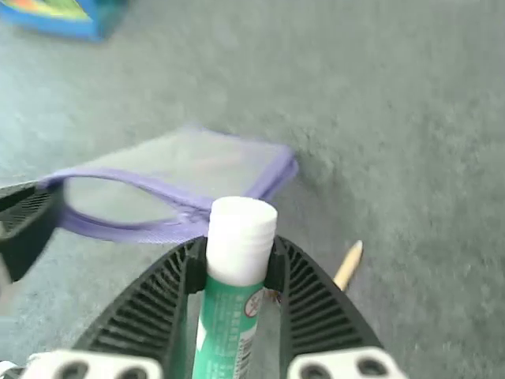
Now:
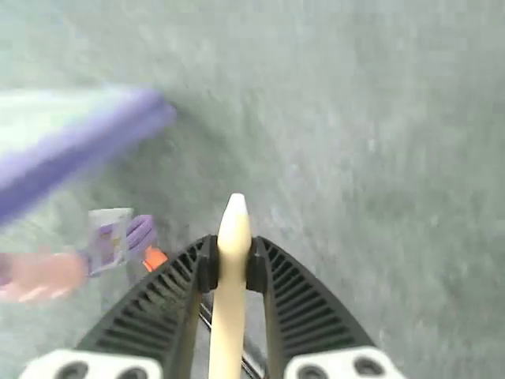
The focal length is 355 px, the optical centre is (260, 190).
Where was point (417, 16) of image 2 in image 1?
[473, 123]
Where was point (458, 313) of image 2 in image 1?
[478, 340]
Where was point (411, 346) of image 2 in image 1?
[438, 358]
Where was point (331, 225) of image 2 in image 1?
[389, 259]
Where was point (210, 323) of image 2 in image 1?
hidden
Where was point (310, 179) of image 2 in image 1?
[377, 223]
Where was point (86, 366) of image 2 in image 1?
on the gripper
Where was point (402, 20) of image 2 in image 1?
[462, 124]
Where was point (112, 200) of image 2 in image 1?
hidden
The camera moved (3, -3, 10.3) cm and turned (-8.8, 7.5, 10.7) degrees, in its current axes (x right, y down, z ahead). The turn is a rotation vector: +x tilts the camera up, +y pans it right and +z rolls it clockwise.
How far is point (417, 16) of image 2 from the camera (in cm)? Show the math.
Same point in image 1: (473, 123)
Lens distortion: small
With the camera's turn undone = (473, 123) rotated by (8.8, -7.5, -10.7) degrees = (402, 37)
Disparity in y = 37 - 16 = 21 px
Pixels from centre = 37 - 190 = -153 px
Depth = (focal length × move down - pixels from centre × move ahead) / disparity = (355 × (-3) - (-153) × 10.3) / 21 = (-1065 - (-1575.9)) / 21 = 510.9 / 21 = 24.3 cm
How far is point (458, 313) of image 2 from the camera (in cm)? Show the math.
Same point in image 1: (478, 340)
Lens distortion: small
With the camera's turn undone = (478, 340) rotated by (8.8, -7.5, -10.7) degrees = (428, 238)
Disparity in y = 238 - 313 = -75 px
Pixels from centre = 238 - 190 = 48 px
Depth = (focal length × move down - pixels from centre × move ahead) / disparity = (355 × (-3) - 48 × 10.3) / (-75) = (-1065 - 494.4) / (-75) = -1559.4 / (-75) = 20.8 cm
